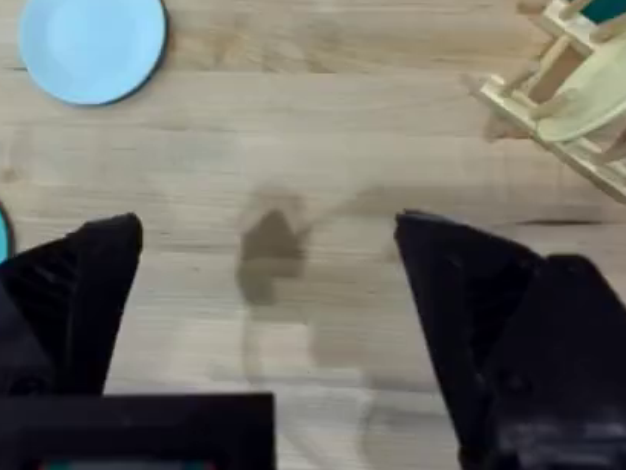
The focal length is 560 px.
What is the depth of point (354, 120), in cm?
40.7
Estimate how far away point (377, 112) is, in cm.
40.6
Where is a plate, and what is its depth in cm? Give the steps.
Pixel: (94, 19)
Edge pixels: (20, 32), (166, 32)
Size in pixels = 166 - 20 = 146 px
Physical size: about 11.5 cm
Distance = focal length * physical size / size in pixels = 560 * 11.5 / 146 = 44.1 cm
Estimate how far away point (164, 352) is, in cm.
40.7
